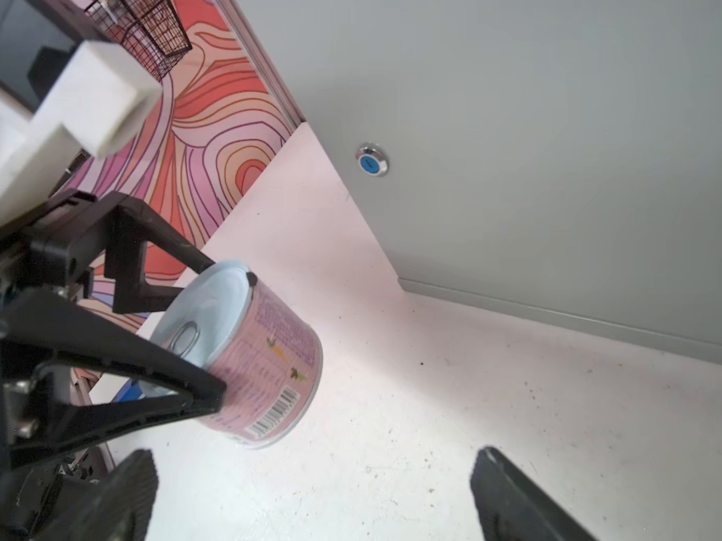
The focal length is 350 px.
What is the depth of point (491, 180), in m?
0.213
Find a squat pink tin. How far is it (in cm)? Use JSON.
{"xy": [266, 361], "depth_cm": 16.2}
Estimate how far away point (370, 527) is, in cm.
27.9
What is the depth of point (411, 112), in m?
0.207
